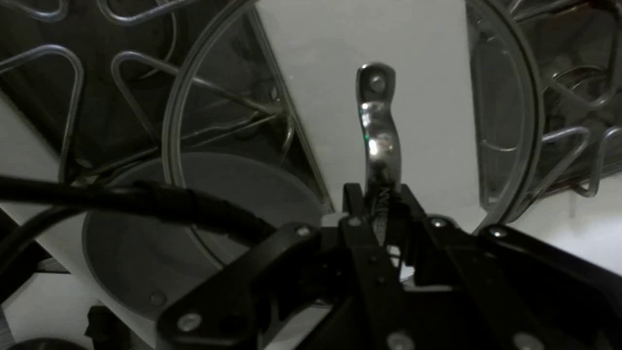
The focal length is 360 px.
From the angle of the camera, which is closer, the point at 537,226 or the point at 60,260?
the point at 60,260

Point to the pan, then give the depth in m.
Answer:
(130, 248), 0.306 m

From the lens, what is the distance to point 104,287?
0.315 meters

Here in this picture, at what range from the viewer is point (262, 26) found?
291 millimetres

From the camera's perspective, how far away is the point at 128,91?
0.895ft

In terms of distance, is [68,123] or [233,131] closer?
[68,123]

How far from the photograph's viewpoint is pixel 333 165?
37.3 centimetres

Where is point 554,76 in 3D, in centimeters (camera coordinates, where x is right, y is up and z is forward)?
(24.5, 10.2, 36.2)

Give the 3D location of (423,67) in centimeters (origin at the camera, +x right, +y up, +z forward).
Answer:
(10.3, 10.1, 33.0)

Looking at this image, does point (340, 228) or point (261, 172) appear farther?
point (261, 172)

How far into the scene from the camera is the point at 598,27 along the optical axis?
33.5 centimetres

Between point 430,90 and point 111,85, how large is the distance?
29.0 cm

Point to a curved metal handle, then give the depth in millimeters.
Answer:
[381, 131], 155 millimeters

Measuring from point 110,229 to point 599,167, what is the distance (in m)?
0.526

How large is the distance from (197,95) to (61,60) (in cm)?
10.8

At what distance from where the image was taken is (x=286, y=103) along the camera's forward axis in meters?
0.330

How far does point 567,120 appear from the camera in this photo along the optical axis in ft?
1.246

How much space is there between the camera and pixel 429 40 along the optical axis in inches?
12.48

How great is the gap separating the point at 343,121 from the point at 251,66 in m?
0.100
